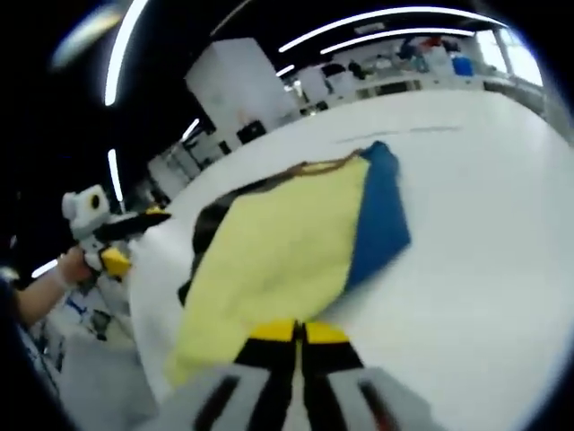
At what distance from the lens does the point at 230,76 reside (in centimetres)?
192.6

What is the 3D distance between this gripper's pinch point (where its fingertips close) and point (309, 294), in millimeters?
12

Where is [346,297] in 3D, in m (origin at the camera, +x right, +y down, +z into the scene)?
(0.040, 0.050, 0.135)

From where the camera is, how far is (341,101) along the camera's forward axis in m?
1.770

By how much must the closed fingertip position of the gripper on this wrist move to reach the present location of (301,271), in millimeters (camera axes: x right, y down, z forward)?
(-6, -24, 23)

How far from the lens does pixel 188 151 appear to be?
504.4 centimetres

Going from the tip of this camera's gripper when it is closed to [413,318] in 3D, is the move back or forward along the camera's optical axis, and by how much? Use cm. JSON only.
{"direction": "back", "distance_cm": 3.0}

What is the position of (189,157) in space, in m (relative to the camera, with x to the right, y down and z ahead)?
(-3.463, -2.472, 5.138)

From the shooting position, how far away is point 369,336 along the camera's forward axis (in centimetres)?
10.5

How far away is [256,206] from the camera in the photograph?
26.8 centimetres

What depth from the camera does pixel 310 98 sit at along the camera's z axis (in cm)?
194.2

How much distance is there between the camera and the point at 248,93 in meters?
2.093

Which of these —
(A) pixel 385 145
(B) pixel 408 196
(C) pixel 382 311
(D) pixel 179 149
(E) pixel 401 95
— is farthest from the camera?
(D) pixel 179 149

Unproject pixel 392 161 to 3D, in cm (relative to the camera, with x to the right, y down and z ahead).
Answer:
(11.9, -8.7, 19.6)

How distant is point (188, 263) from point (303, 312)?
0.285m

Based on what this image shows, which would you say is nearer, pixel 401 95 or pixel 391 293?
pixel 391 293

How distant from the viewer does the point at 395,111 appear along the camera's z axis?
1.326ft

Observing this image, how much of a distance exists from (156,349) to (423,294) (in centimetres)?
33.8

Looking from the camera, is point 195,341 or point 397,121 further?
point 397,121

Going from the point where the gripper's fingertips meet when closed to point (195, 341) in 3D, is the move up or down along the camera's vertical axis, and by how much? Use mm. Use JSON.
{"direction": "down", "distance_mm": 44}

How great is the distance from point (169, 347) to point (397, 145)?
1.550ft

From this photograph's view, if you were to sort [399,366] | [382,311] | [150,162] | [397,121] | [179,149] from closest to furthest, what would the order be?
[399,366]
[382,311]
[397,121]
[150,162]
[179,149]

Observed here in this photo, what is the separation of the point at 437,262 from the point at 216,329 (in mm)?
188

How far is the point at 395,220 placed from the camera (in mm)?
141

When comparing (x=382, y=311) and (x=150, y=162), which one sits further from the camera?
(x=150, y=162)

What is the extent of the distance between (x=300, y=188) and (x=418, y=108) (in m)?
0.464

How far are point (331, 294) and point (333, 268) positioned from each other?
2.2 centimetres
